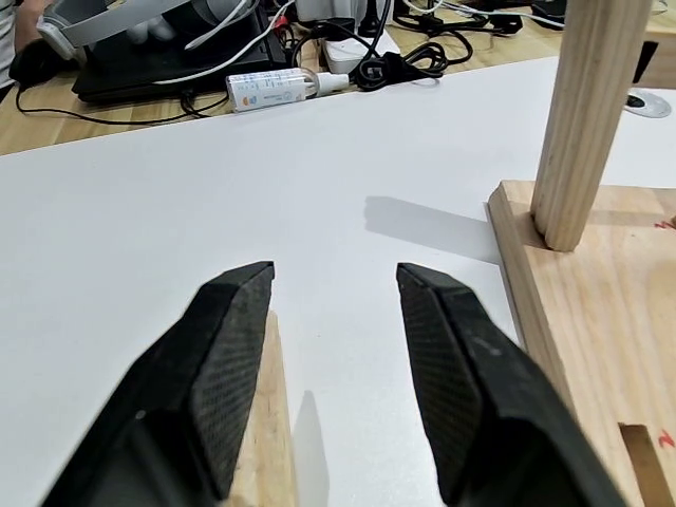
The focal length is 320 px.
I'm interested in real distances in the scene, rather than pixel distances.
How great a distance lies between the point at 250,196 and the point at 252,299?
23.6 cm

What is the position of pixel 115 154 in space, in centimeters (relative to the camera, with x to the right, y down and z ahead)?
(-24.0, -11.6, 35.0)

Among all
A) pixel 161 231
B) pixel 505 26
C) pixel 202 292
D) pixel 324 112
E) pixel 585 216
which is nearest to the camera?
pixel 202 292

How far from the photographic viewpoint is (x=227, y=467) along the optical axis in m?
0.066

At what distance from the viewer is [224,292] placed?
73mm

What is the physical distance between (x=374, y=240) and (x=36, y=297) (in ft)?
0.857

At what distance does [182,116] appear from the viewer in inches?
15.95

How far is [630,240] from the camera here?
0.708 feet

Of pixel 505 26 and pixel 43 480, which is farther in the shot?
pixel 505 26

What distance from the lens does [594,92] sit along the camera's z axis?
0.147 meters

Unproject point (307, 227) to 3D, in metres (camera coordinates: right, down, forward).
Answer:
(-0.024, -0.029, 0.272)

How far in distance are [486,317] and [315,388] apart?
149 millimetres

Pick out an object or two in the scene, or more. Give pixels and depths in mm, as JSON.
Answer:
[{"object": "loose leg", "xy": [265, 455], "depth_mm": 158}]

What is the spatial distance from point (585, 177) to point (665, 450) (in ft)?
0.447

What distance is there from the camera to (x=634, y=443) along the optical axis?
0.146 m

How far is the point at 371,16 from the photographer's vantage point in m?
0.442

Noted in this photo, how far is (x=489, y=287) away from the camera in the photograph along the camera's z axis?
0.226m

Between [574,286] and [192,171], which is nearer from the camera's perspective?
[574,286]
